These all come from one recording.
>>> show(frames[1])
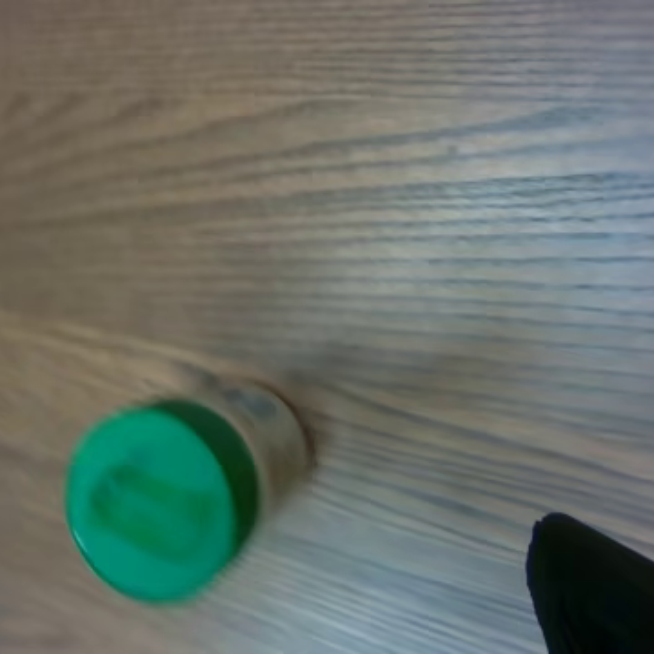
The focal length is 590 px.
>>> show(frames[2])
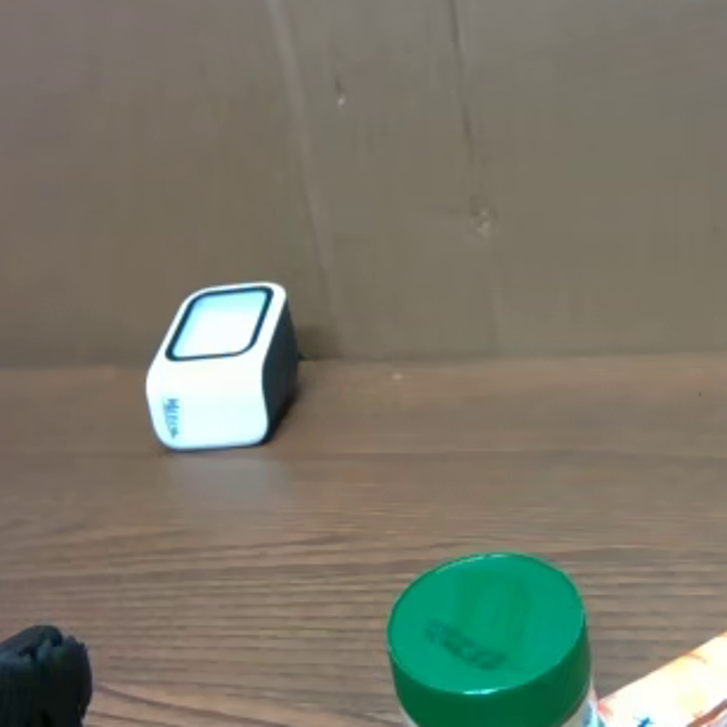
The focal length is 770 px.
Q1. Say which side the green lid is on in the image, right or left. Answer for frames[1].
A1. Left.

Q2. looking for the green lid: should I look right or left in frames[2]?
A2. Right.

